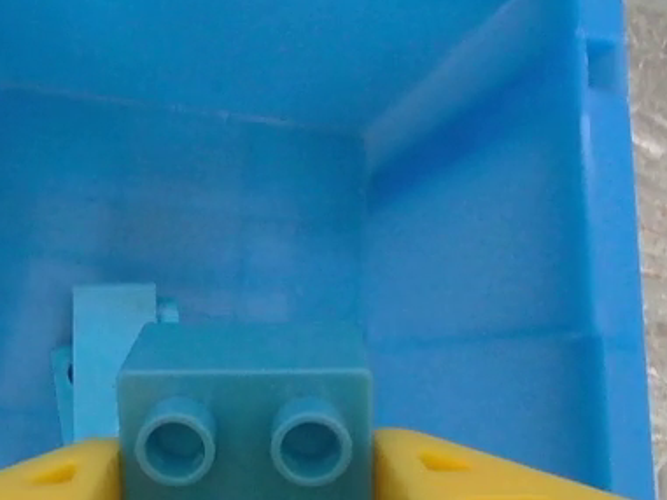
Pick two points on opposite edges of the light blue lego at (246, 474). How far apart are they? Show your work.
Physical span ≈ 3.1 cm
Edges: (123, 474), (370, 474)
Span in the image = 370 - 123 = 247 px
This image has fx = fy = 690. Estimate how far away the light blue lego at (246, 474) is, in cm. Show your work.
Depth = focal length * physical span / span in the image = 690 * 3.1 / 247 = 8.7 cm
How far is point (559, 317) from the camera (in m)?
0.130
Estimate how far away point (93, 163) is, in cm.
21.8
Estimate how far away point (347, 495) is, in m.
0.085
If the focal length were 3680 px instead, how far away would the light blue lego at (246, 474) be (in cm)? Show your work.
Depth = focal length * physical span / span in the image = 3680 * 3.1 / 247 = 46.2 cm
